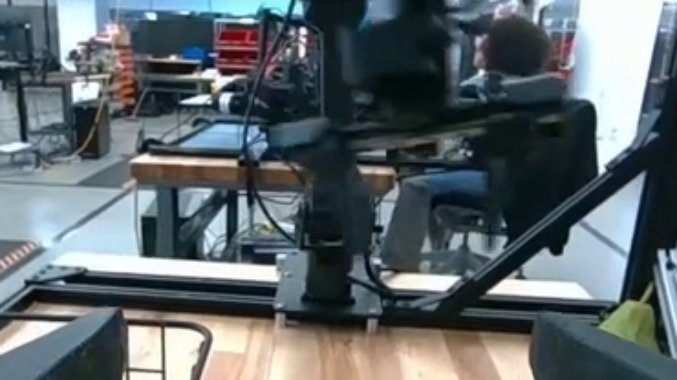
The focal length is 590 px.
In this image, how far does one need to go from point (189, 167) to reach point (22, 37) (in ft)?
13.715

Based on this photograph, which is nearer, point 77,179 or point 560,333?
point 560,333

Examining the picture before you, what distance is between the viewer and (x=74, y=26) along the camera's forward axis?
504.2cm

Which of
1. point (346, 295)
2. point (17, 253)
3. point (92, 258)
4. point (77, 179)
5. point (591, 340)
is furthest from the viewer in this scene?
point (77, 179)

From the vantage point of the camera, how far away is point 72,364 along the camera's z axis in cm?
7.8

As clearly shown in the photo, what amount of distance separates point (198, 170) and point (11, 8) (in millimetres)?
4227

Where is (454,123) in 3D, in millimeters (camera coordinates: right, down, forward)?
(79, -45, 421)

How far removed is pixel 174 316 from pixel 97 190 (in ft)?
13.049

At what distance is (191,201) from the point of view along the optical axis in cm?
195.4

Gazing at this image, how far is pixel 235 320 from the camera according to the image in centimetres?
68.1

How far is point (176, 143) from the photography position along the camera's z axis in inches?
73.32

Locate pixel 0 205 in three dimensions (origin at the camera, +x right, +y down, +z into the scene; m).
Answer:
(-2.314, 0.102, 3.867)

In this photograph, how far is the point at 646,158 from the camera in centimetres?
65.5

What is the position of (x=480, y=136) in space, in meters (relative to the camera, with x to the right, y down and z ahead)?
(0.095, -0.036, 0.416)

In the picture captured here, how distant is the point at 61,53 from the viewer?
5.086 m

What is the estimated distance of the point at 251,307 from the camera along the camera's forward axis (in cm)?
69.6

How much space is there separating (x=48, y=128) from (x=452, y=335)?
5301 mm

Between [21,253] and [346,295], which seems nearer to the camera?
[346,295]

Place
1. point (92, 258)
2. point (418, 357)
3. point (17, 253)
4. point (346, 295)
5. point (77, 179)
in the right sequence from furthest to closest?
1. point (77, 179)
2. point (17, 253)
3. point (92, 258)
4. point (346, 295)
5. point (418, 357)

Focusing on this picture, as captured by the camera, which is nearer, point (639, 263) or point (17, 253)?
point (639, 263)

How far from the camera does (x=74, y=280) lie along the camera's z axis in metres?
0.732

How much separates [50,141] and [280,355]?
531.4 cm

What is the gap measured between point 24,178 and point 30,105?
3.173ft
